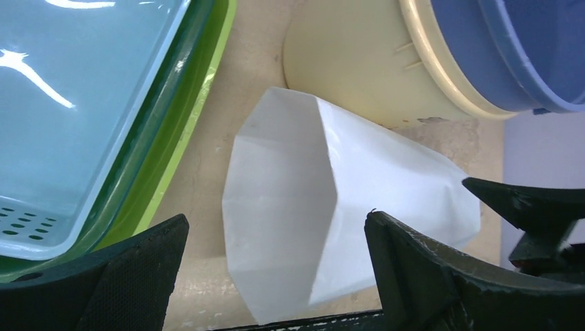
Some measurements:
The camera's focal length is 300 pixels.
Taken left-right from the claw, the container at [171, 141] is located 11.2 centimetres left.
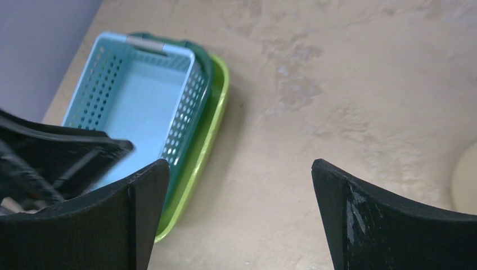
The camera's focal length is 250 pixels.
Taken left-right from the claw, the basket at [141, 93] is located 20.7 centimetres left.
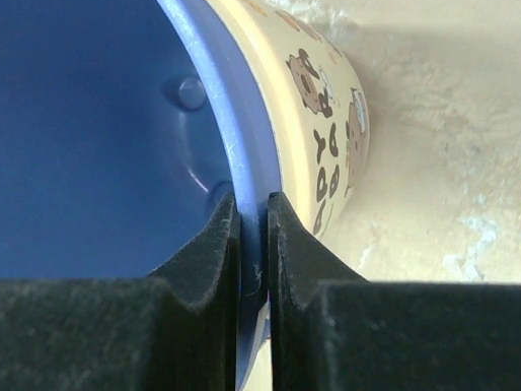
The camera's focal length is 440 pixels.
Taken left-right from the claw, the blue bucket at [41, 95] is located 12.9 centimetres left.
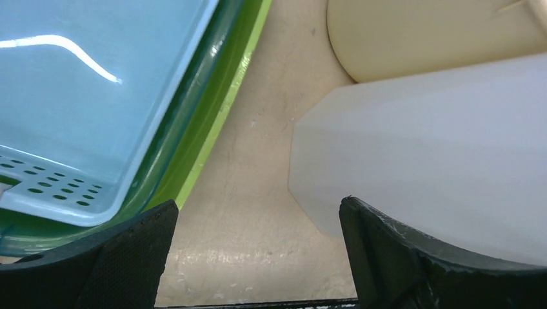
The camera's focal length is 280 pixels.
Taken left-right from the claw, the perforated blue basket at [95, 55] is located 16.0 centimetres left.
